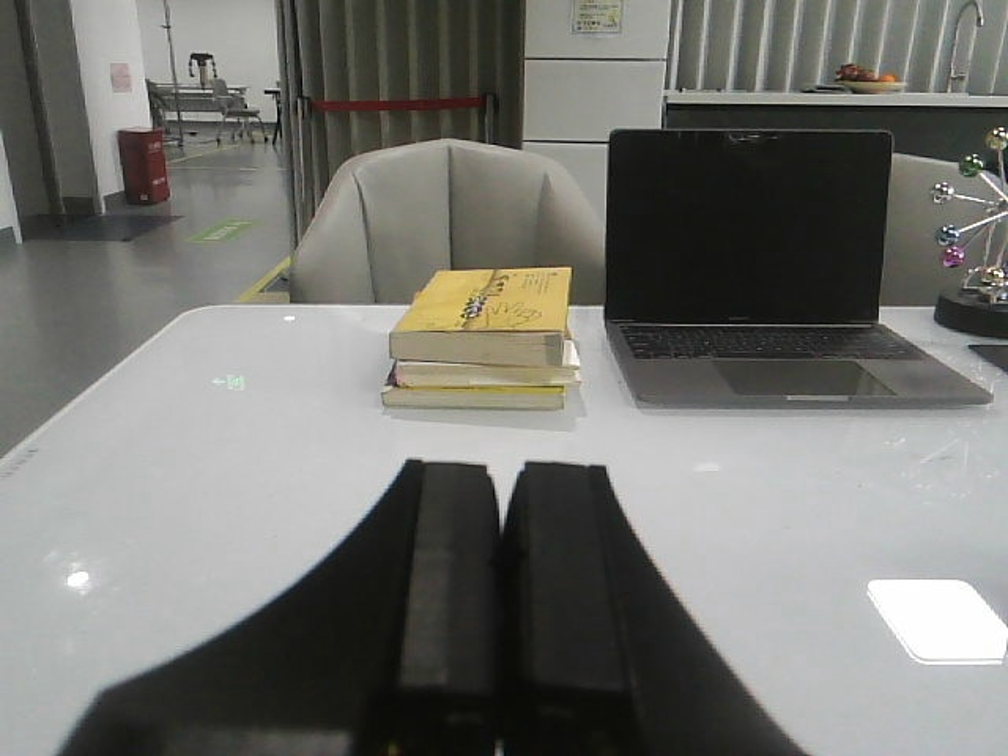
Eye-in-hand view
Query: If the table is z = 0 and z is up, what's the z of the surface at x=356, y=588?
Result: Around 217 mm
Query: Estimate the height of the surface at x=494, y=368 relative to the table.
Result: Around 34 mm
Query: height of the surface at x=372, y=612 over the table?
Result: Around 218 mm
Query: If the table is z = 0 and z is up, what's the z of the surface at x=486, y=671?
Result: Around 216 mm
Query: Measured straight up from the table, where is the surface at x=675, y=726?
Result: Around 217 mm
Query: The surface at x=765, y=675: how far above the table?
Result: Around 0 mm
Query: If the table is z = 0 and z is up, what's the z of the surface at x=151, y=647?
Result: Around 0 mm
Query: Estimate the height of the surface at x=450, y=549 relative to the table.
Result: Around 215 mm
